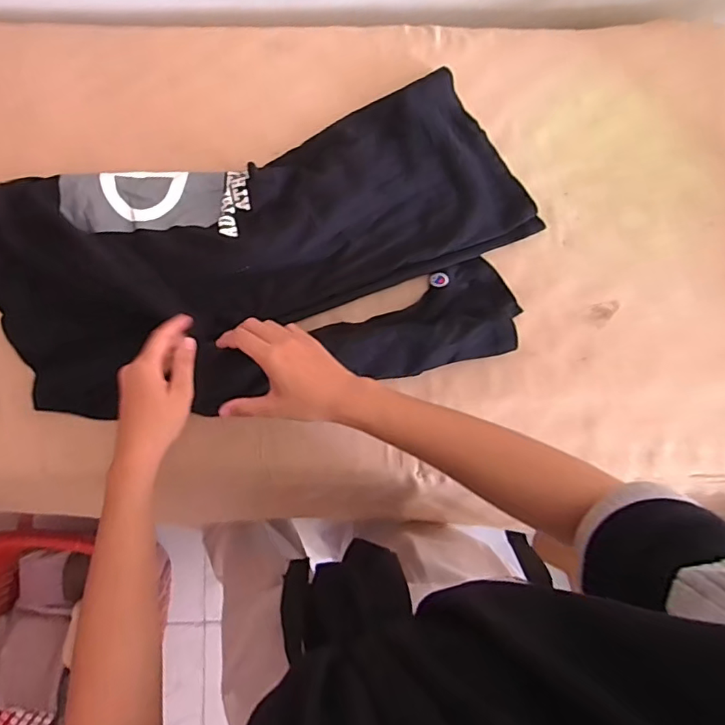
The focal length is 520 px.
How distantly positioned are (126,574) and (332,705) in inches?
7.75

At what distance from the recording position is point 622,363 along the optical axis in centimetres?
65.4

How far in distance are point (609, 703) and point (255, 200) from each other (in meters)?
0.511

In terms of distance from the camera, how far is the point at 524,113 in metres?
0.680

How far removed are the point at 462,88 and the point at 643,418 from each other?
1.457 feet

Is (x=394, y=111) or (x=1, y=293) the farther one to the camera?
(x=394, y=111)

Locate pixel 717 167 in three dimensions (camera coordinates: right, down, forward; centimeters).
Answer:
(43.6, -25.4, 71.2)

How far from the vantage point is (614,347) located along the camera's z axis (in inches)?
25.81

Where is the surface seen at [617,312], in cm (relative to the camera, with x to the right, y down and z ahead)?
(28.4, -6.7, 66.1)

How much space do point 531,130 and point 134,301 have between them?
538mm

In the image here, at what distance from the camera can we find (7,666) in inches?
39.66

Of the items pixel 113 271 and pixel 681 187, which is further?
pixel 681 187

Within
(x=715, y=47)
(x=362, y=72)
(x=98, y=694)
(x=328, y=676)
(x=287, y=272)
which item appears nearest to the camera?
(x=328, y=676)

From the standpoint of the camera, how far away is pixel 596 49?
711 mm

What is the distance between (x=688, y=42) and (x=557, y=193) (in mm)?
286

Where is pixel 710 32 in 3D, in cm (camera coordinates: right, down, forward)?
(45.6, -44.8, 72.6)

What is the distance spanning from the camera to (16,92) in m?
0.577

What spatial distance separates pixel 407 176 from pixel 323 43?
237 millimetres

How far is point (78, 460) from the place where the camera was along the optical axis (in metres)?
0.580

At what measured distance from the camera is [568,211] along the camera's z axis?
68.1 cm

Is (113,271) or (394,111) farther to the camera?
(394,111)

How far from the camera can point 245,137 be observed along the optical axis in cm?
62.6

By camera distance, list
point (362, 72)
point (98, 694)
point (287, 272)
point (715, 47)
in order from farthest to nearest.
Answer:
point (715, 47), point (362, 72), point (287, 272), point (98, 694)
